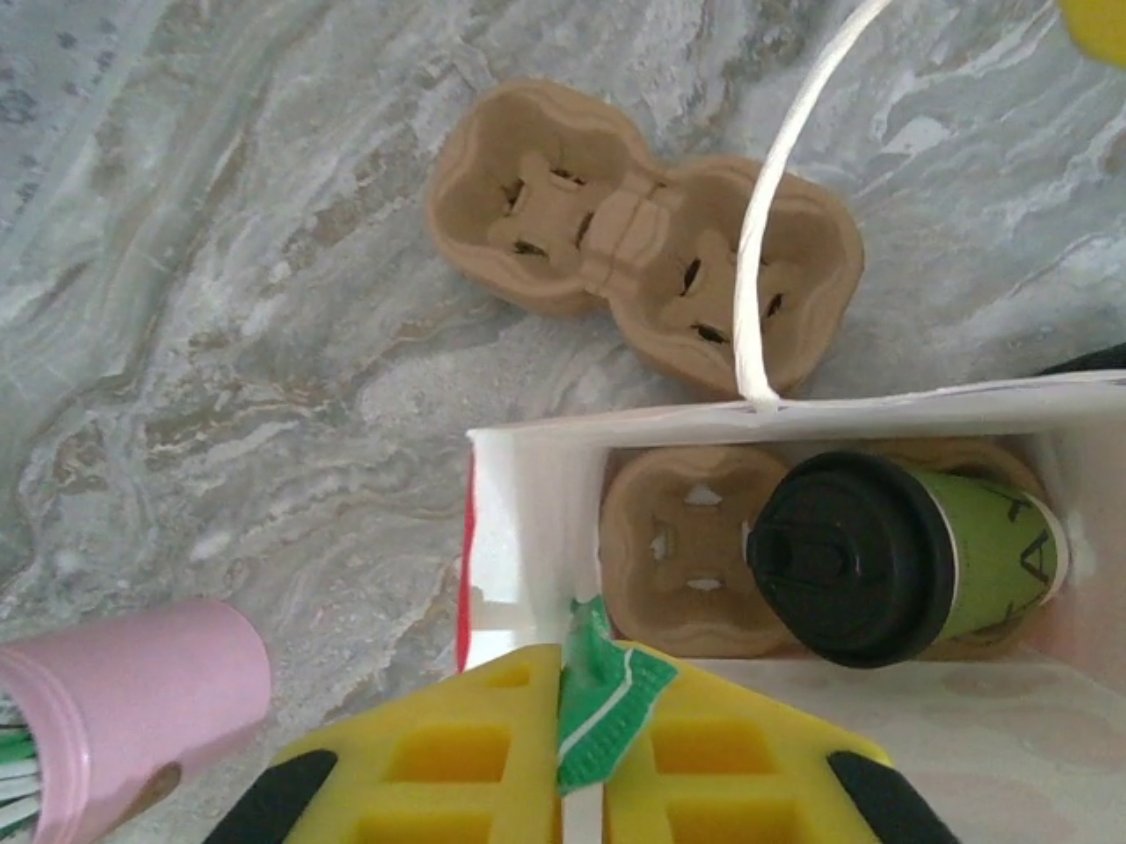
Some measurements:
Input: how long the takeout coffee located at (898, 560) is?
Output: It's about 132 millimeters long.
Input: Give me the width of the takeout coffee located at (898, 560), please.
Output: Looks like 79 millimeters.
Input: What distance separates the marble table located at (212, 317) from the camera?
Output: 467 millimeters.
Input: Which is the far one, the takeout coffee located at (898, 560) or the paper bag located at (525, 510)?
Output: The takeout coffee is more distant.
